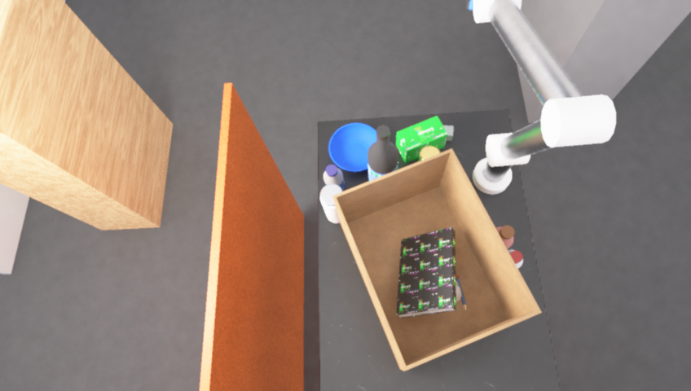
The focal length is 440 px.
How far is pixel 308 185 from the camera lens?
2273 mm

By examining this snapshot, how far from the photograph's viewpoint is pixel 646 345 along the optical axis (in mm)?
1887

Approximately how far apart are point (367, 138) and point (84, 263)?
1.751 m

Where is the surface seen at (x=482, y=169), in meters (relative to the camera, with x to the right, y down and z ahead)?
(0.374, -0.072, 1.195)

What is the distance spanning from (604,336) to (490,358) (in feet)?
3.856

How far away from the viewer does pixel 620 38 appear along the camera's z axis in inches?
66.88

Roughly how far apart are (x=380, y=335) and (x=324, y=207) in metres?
0.350

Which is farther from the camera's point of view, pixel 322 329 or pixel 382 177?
pixel 322 329

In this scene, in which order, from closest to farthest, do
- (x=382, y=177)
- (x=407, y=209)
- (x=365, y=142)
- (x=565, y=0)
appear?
1. (x=382, y=177)
2. (x=407, y=209)
3. (x=365, y=142)
4. (x=565, y=0)

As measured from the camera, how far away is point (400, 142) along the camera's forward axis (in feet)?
3.977

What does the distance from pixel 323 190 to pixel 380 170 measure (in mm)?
147

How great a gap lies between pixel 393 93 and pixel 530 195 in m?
0.903

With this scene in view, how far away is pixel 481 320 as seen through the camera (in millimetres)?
1089

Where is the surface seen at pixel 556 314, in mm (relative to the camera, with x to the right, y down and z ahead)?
(946, 530, 1960)

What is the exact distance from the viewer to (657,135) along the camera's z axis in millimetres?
2219

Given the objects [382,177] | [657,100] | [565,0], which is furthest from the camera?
[657,100]

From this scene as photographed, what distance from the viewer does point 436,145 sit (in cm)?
123.0

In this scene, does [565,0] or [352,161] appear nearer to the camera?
[352,161]

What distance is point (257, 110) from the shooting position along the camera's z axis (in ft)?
8.063

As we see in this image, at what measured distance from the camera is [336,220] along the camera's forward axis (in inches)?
46.45

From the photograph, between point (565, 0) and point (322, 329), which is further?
point (565, 0)

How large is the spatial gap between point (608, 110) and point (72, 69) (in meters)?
1.767

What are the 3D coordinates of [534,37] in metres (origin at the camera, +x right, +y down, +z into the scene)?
(0.351, -0.292, 0.811)
